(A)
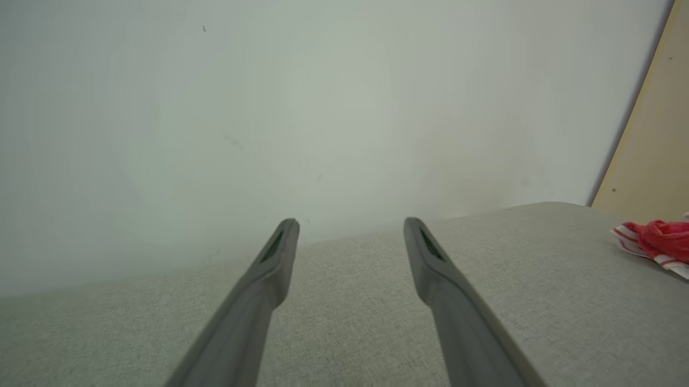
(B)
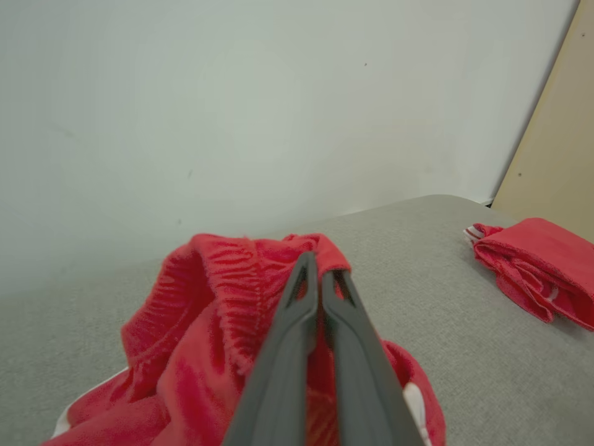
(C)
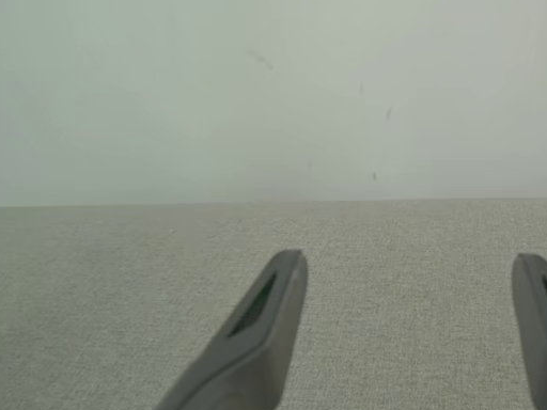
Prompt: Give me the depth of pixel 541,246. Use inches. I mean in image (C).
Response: 13.7 in.

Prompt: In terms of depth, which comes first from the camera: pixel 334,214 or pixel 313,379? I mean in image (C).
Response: Pixel 313,379.

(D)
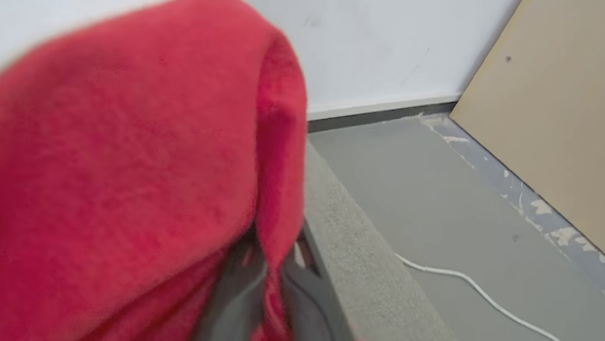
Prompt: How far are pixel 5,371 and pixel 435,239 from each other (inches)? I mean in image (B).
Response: 18.0 in.

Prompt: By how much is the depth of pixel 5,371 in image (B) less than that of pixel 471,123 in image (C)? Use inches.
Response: 17.0 in.

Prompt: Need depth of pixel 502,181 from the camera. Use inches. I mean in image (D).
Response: 40.1 in.

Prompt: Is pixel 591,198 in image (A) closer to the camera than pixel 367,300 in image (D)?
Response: No.

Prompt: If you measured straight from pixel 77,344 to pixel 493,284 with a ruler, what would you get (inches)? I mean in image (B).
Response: 16.0 in.

